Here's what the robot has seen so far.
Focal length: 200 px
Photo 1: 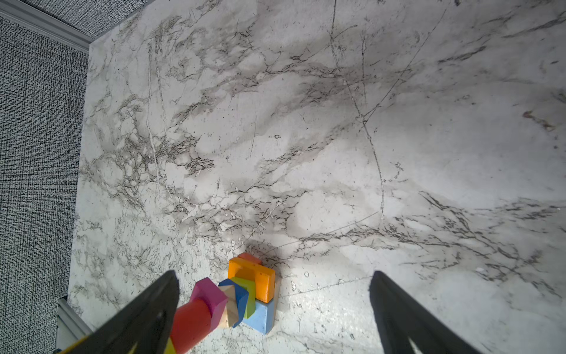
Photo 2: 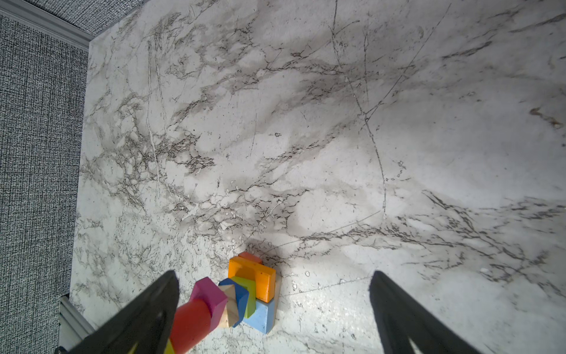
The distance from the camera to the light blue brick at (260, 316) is 211 millimetres.
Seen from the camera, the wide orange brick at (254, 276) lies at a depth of 218 millimetres.
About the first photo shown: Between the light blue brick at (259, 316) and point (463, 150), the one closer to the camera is point (463, 150).
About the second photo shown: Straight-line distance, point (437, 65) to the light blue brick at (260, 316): 281 millimetres.
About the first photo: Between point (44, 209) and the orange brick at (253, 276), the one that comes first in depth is the orange brick at (253, 276).
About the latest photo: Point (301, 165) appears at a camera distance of 228 millimetres.
